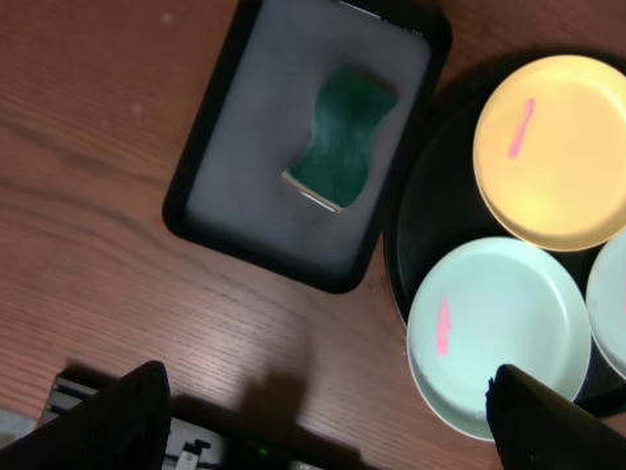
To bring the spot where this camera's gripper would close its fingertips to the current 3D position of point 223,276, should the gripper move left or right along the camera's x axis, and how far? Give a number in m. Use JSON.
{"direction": "left", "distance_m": 0.089}

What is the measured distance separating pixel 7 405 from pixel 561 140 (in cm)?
59.9

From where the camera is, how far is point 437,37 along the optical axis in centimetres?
40.0

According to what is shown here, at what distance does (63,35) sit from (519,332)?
0.52 metres

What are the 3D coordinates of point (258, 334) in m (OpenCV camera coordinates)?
(-0.053, 0.098, 0.418)

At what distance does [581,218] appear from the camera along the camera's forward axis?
0.41 m

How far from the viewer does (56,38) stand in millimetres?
406

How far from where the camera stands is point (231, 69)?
0.40 meters

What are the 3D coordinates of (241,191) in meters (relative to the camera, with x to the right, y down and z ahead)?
(-0.067, -0.042, 0.409)

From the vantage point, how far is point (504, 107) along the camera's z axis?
40.1 cm

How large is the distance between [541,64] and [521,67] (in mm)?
21

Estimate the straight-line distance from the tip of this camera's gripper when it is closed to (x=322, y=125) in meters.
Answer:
0.32

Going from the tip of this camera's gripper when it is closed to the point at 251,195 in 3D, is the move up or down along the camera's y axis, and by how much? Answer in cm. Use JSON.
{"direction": "up", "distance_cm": 7.2}

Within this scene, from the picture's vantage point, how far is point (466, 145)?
0.41 m

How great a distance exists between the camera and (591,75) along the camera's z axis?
0.40m

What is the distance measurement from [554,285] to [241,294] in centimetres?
30.7

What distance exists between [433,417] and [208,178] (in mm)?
326

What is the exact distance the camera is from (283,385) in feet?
1.38

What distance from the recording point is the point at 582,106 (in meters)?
0.41

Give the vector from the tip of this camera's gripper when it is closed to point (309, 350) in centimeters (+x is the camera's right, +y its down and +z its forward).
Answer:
(-0.6, 8.0, 32.5)

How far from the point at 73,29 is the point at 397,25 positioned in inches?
12.10

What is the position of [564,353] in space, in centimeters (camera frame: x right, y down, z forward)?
(24.5, 11.6, 40.1)
